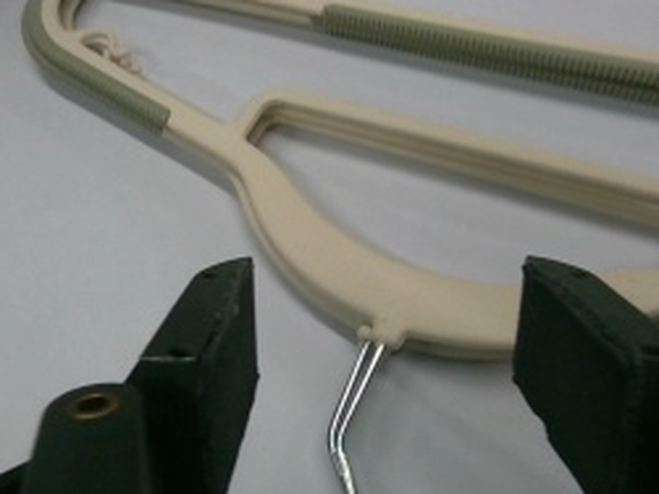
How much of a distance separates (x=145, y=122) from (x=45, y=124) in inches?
1.74

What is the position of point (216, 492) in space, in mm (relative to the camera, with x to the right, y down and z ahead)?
(-15, 32, 74)

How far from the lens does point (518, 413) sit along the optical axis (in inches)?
5.62

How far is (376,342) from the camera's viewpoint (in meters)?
0.16

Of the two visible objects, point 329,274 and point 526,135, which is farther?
point 526,135

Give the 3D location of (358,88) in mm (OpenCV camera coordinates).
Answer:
(11, -59, 216)

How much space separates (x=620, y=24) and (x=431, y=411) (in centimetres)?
16.8

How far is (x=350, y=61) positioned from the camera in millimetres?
225

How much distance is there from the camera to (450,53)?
0.717 feet

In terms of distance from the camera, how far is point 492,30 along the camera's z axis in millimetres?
221

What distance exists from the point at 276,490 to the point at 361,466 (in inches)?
0.85

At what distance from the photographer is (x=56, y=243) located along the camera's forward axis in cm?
19.3

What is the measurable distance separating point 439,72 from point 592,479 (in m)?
0.17

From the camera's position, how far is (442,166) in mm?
190

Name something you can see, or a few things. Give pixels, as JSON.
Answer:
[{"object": "hook wire", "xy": [340, 437]}]

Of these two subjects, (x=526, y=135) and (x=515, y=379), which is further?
(x=526, y=135)

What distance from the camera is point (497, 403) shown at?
145mm

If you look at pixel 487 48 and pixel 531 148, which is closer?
pixel 531 148
